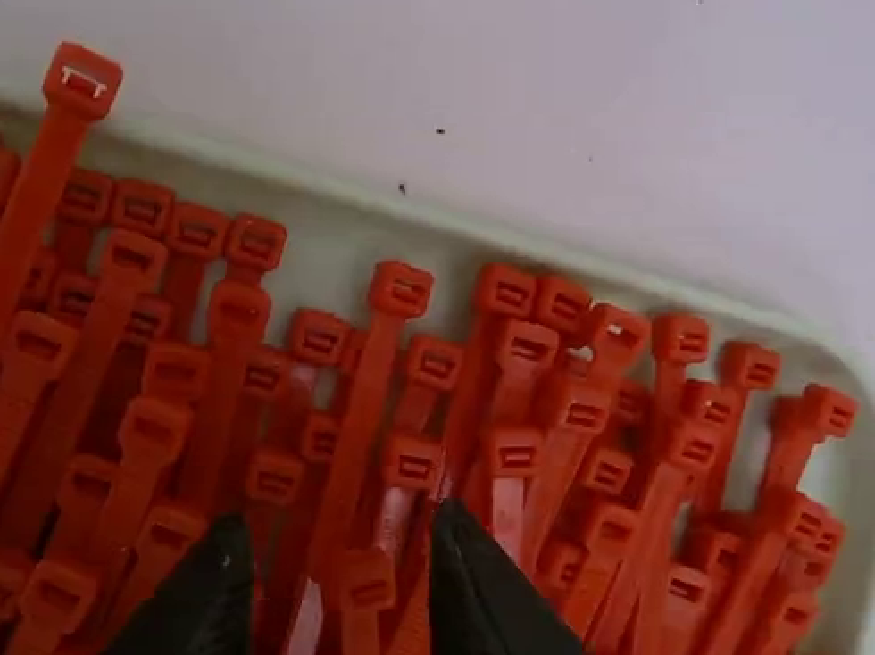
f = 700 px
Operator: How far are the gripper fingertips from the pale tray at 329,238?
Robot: Estimated at 5.0 cm.
